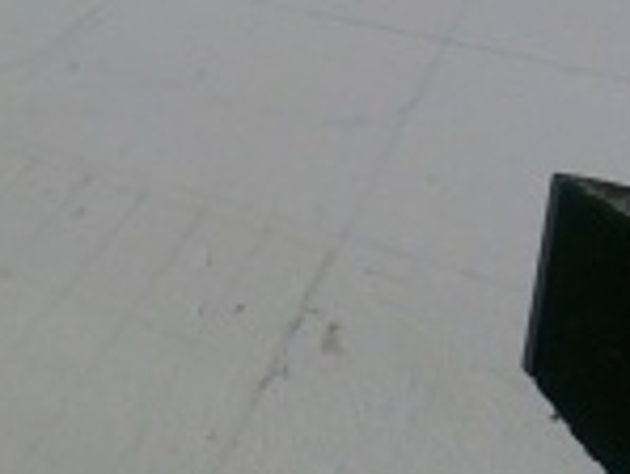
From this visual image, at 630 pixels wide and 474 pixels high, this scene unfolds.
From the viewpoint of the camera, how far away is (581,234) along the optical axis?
0.10m

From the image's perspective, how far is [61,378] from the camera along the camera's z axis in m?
0.22

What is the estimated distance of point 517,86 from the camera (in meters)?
0.34

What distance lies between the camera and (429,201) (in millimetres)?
289

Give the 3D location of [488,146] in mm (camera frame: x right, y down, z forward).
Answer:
(53, -29, 313)

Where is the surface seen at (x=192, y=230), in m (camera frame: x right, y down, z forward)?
(-0.036, -0.002, 0.267)

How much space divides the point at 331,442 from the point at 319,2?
0.22m

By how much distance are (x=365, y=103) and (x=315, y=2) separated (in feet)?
0.25

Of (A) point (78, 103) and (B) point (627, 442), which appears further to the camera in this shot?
(A) point (78, 103)

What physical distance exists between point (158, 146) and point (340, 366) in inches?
4.04

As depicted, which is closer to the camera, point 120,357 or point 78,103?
point 120,357

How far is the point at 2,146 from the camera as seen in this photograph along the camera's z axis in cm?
28.8

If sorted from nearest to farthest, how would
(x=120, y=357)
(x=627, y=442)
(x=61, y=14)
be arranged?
(x=627, y=442) < (x=120, y=357) < (x=61, y=14)

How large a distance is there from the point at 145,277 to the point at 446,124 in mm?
123

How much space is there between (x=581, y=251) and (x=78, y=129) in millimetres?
227

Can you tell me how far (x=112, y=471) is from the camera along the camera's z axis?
7.99 inches

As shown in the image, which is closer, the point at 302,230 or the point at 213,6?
the point at 302,230

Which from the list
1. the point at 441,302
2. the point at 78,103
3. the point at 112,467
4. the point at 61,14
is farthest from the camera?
the point at 61,14

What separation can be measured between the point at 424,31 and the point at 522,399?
0.584 ft

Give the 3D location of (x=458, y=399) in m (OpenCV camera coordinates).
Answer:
(0.032, 0.038, 0.232)

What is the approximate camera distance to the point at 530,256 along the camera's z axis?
275 mm

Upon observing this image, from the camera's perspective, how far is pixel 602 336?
3.91 inches

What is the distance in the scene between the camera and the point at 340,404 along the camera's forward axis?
0.23 m
